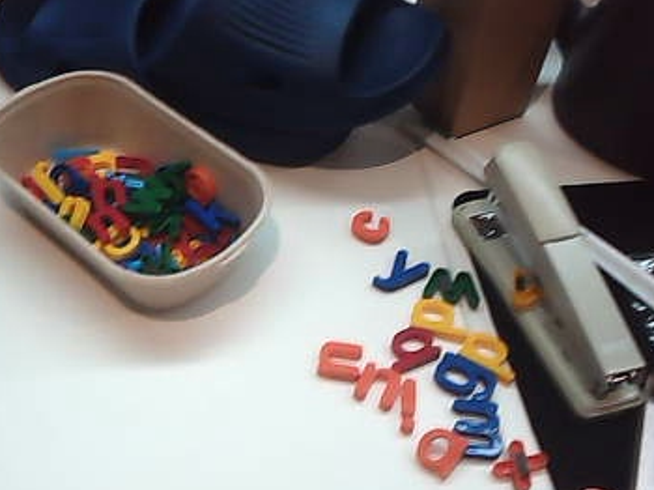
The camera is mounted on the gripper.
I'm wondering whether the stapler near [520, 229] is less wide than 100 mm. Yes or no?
yes

